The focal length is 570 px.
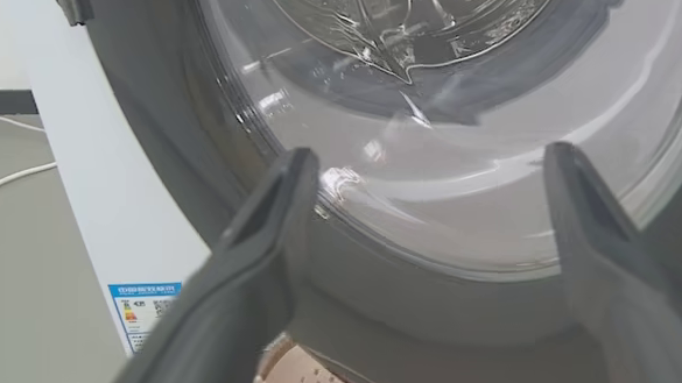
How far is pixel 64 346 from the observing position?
750 millimetres

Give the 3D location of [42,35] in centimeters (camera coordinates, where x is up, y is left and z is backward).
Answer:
(11.4, 21.4, -44.7)

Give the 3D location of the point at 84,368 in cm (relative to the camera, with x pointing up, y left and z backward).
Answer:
(-19.4, 28.0, -72.3)

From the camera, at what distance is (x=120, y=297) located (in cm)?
62.1

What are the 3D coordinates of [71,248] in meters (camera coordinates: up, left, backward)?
(-0.075, 0.367, -0.887)

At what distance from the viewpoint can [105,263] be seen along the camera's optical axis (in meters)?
0.592

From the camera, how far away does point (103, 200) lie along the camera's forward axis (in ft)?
1.787

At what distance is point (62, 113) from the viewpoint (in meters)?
0.491

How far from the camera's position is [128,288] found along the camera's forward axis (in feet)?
2.015

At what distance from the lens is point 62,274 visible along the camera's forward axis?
33.37 inches

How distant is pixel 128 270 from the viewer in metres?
0.598

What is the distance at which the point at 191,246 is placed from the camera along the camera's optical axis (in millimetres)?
577
